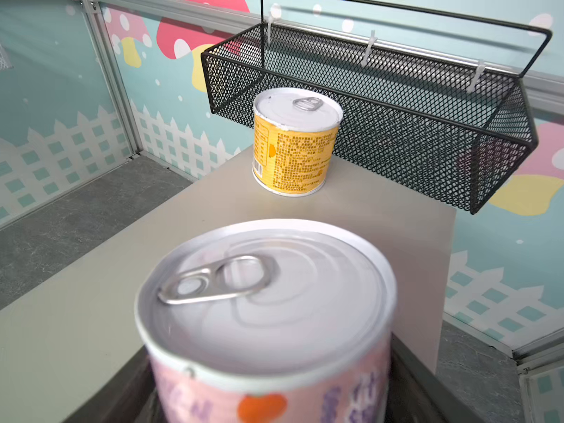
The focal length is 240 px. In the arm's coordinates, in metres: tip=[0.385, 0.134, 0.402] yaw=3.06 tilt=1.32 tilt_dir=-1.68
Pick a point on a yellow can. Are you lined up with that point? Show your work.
Yellow can: at (298, 116)
Going straight down, the gripper lands at: (263, 371)
Error right in the picture ≈ 0.018 m
Error up in the picture ≈ 0.147 m
Picture right, in the arm's axes = (cos(yaw), sin(yaw)) = (cos(3.06), sin(3.06)) = (-0.997, 0.082)
Picture up, in the arm's axes = (-sin(yaw), cos(yaw)) = (-0.082, -0.997)
Move = error right × picture right + error up × picture up = 0.018 × (-0.997, 0.082) + 0.147 × (-0.082, -0.997) = (-0.030, -0.145) m
Goal = tip + move = (0.385, 0.134) + (-0.030, -0.145) = (0.355, -0.011) m
Distance to move = √((-0.030)² + (-0.145)²) = 0.148 m
Lined up (within 0.02 m)? 0.148 ≥ 0.02, so no
